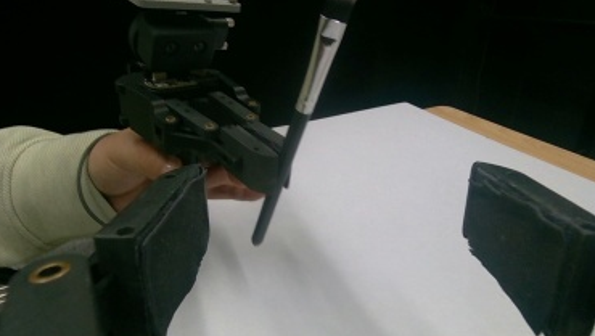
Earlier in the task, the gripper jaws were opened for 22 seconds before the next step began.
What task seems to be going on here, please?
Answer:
A thin brush seems to be held up in a gripper, perhaps to be moved or passed over to another gripper.
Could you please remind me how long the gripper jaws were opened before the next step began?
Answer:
The gripper jaws were opened for 22 seconds.
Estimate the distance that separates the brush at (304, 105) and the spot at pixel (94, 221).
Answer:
20.4 cm
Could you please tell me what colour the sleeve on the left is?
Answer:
The sleeve is a pale, slightly greenish cream colour.
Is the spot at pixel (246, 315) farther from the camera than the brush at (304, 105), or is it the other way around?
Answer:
the spot at pixel (246, 315)
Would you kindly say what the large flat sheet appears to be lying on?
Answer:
A wood-coloured tabletop
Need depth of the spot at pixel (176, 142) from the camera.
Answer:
19.4 cm
